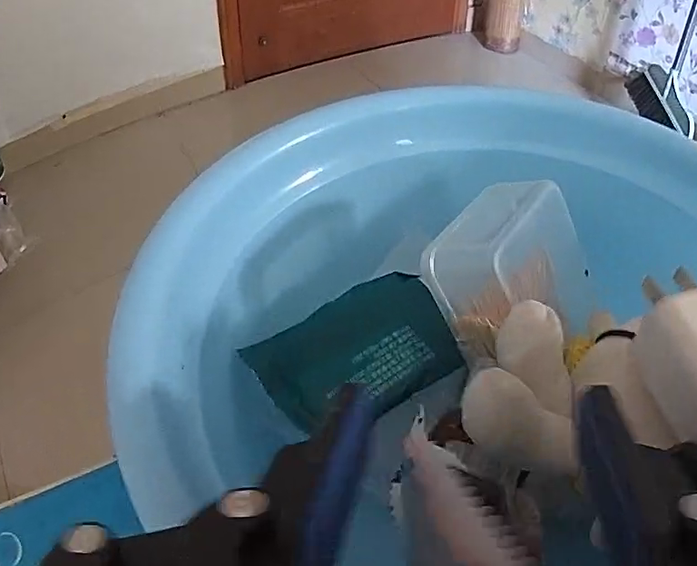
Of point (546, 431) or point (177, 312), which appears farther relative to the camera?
point (177, 312)

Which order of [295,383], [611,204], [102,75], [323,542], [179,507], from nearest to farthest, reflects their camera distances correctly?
[323,542] < [179,507] < [295,383] < [611,204] < [102,75]

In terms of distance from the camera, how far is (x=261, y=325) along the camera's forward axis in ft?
0.703

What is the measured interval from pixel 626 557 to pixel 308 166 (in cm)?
19.2

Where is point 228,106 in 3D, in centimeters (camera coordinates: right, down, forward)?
(-35.8, -49.1, 151.7)

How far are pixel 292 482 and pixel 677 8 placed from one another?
1584mm

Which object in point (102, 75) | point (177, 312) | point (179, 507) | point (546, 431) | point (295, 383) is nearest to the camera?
point (179, 507)

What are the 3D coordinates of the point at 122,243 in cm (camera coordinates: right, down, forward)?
(-50.1, -7.9, 115.3)

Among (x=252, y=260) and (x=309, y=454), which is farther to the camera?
(x=252, y=260)

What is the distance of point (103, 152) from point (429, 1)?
1160mm

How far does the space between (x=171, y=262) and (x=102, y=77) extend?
1.451m

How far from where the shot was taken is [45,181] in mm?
1317

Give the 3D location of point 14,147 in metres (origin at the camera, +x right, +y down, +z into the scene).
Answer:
(-0.948, -0.346, 1.313)

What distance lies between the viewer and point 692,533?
0.063m

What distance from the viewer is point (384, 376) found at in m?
0.196

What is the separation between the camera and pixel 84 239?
1164 mm

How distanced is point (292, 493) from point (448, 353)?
12.7cm

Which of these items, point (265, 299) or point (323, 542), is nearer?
point (323, 542)

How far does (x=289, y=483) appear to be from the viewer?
8.9 centimetres

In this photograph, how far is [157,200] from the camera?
4.076 feet

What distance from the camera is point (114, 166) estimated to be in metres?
1.343

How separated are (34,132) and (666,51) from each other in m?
1.765

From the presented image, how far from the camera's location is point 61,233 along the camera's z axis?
1180mm
